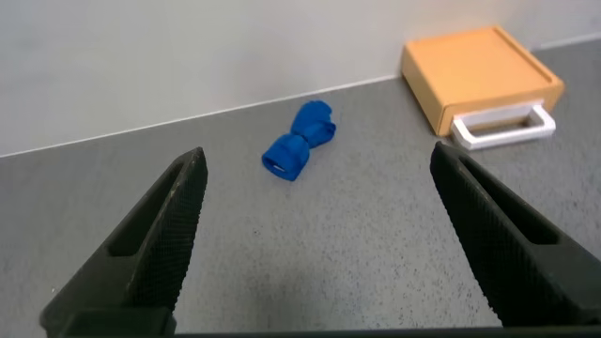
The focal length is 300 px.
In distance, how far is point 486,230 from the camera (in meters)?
0.09

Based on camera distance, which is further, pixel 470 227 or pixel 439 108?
pixel 439 108

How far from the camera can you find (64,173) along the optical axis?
0.68m

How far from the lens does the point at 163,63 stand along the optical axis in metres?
0.62

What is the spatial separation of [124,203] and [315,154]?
386mm

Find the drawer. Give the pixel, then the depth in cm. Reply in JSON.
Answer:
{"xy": [474, 69], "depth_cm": 55.5}

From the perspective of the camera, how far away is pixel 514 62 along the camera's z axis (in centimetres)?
55.0

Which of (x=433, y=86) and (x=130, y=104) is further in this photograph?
(x=130, y=104)

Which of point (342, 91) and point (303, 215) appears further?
point (342, 91)

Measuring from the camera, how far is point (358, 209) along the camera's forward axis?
1.629 feet

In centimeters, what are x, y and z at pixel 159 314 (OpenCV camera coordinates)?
(-2.7, 3.0, 6.1)

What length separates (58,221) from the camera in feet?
1.95

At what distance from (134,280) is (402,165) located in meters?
0.52

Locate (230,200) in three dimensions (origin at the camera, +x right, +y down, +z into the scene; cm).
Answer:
(-11.7, 6.0, 55.4)

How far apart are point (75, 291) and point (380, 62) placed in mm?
698

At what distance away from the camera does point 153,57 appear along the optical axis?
61.5 cm

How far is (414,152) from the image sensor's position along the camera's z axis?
550mm

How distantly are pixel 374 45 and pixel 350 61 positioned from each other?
0.06 metres
